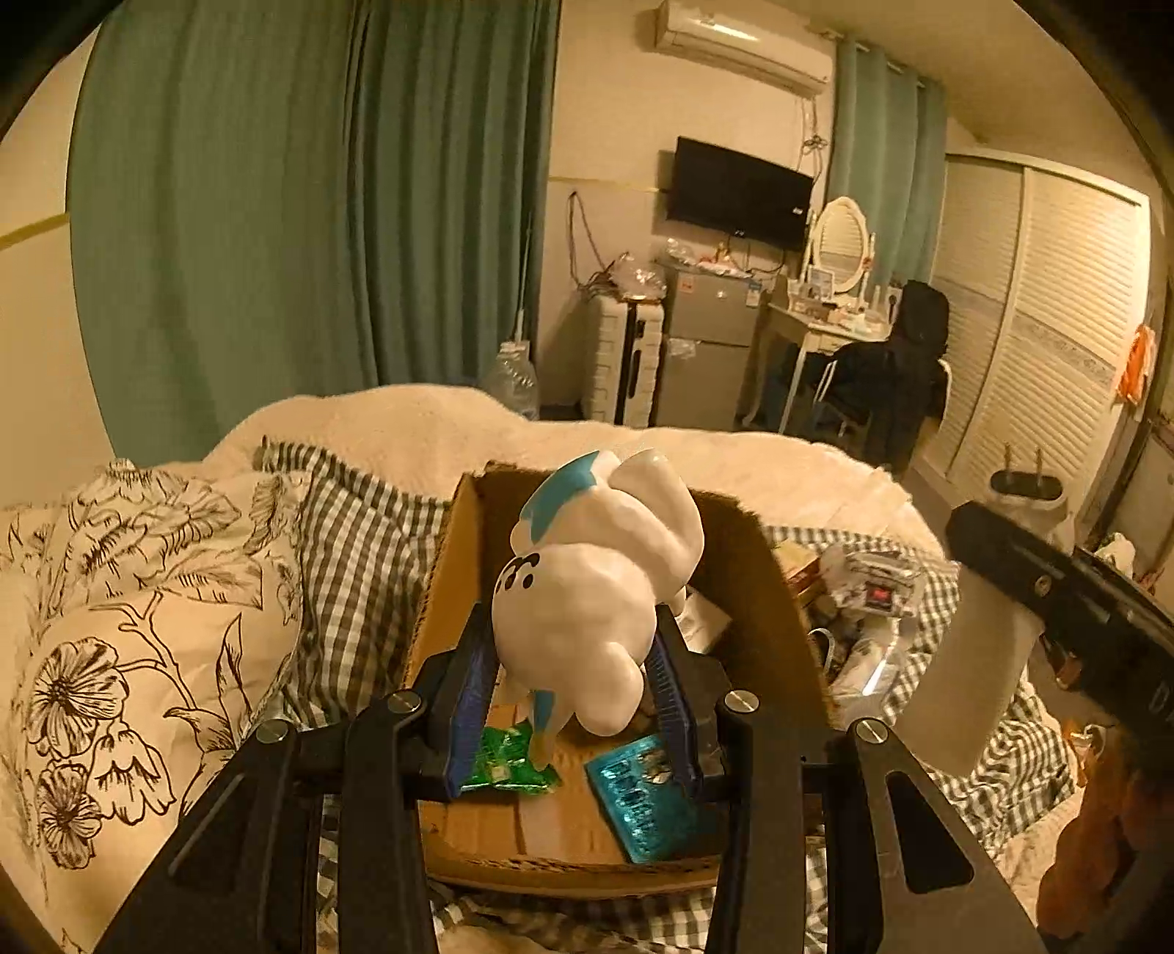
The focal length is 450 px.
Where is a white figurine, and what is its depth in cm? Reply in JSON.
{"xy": [595, 588], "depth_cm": 9.0}
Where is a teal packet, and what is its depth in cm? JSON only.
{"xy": [646, 800], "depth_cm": 27.0}
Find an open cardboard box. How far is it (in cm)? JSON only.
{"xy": [742, 580], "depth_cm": 33.2}
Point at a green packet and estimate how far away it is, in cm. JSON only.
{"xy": [507, 764], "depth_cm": 26.6}
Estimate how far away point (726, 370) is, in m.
1.864
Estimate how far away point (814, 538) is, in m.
0.500
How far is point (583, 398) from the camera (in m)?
2.044
